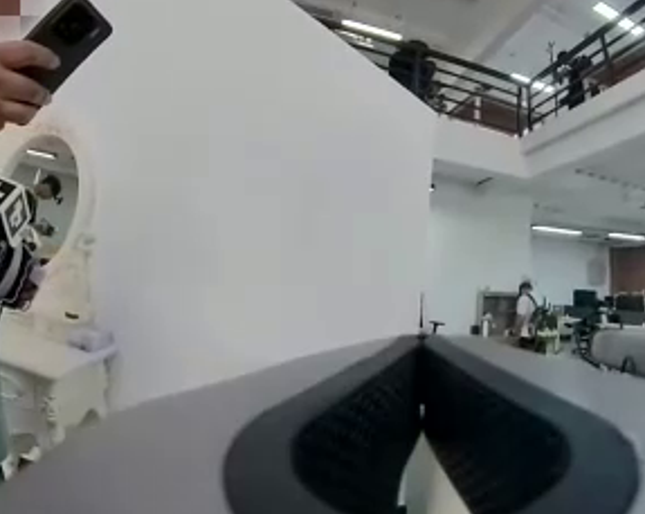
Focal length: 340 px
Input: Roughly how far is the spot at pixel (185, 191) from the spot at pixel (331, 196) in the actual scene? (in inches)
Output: 24.3
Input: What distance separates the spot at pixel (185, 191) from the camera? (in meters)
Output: 1.430
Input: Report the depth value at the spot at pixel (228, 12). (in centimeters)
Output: 144.7
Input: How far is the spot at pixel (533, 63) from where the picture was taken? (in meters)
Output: 4.725
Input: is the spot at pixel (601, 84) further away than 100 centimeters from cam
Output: Yes.
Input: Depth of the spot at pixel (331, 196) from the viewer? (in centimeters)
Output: 149.0
